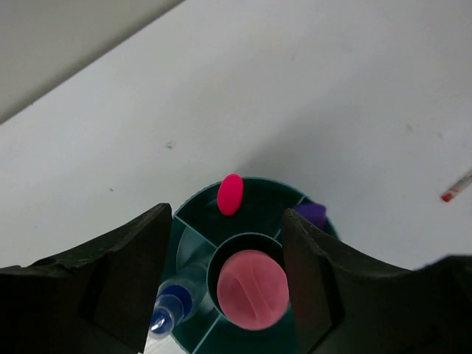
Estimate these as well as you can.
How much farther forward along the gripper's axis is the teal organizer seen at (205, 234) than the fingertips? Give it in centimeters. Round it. 3 cm
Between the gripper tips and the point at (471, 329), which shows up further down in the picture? the point at (471, 329)
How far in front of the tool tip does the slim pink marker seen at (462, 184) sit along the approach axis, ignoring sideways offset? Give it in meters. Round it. 0.12 m
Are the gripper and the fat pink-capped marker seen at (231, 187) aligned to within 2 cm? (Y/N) N
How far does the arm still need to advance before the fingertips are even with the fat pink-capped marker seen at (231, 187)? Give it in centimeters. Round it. 4 cm
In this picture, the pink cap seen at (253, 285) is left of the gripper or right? right
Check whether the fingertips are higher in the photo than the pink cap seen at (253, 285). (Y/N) Y
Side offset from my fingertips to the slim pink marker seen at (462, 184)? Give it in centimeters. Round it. right: 26 cm
